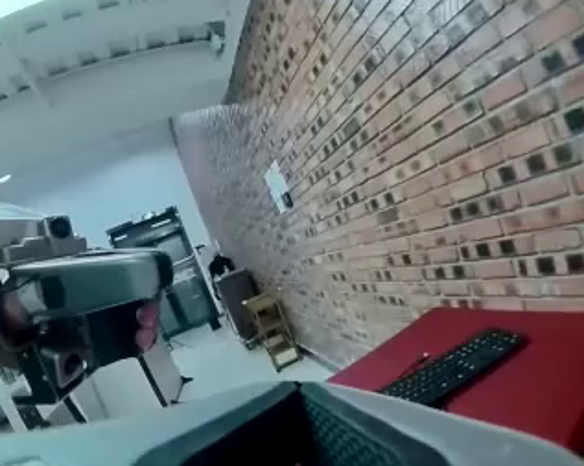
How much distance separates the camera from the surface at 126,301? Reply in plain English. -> Depth: 0.141 m.
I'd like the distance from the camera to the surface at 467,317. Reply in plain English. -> It's roughly 0.752 m from the lens.
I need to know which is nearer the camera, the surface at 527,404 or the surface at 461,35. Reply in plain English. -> The surface at 527,404 sits closer.
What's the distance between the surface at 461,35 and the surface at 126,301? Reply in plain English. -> Estimated: 0.817 m.
